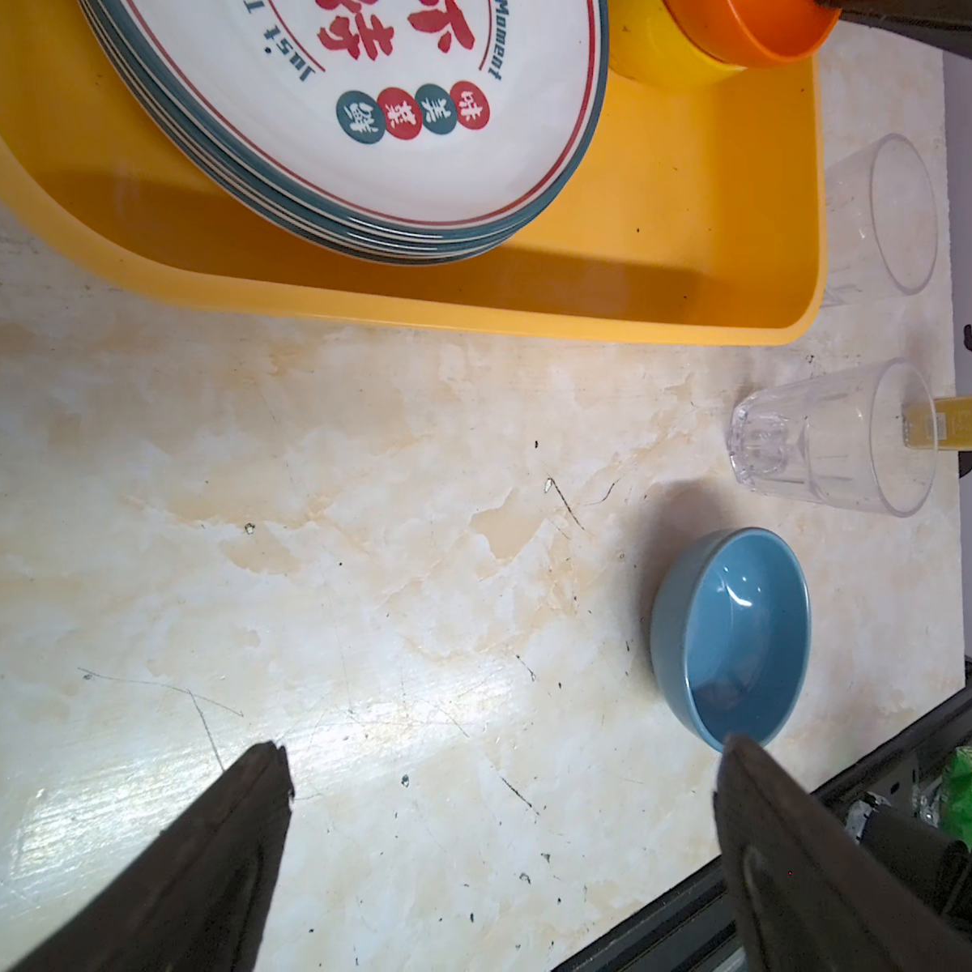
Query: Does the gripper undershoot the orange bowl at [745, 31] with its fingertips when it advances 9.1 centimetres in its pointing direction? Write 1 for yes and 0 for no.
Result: 1
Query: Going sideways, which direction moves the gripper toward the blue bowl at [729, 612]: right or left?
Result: right
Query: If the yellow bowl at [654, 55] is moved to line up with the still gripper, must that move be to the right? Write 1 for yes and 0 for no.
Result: 0
